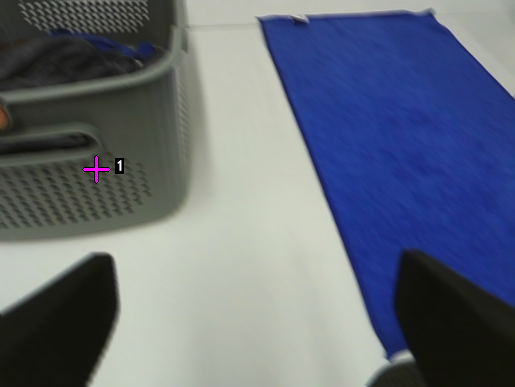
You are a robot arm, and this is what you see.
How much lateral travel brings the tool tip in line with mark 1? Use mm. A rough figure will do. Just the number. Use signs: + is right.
-130
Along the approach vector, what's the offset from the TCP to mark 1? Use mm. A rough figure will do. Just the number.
214
